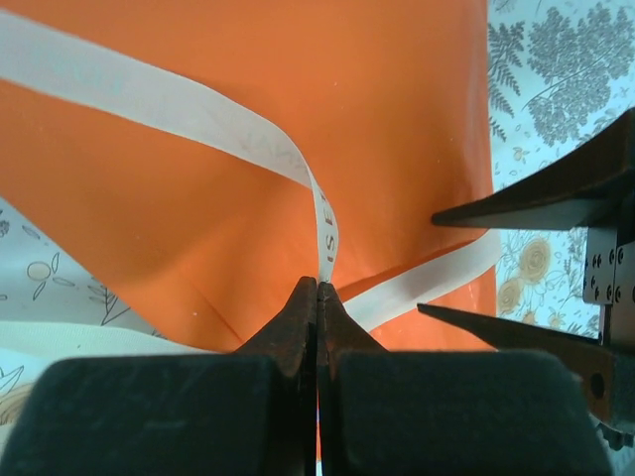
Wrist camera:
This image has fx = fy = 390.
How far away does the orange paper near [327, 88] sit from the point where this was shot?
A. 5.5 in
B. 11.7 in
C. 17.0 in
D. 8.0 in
D
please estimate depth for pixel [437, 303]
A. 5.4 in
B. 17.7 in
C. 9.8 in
C
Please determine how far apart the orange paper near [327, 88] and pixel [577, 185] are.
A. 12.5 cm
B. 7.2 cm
A
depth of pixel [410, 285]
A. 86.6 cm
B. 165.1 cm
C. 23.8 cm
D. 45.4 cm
C
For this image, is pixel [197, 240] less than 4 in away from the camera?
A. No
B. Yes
A
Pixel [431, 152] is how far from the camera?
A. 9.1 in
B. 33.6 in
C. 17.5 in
A
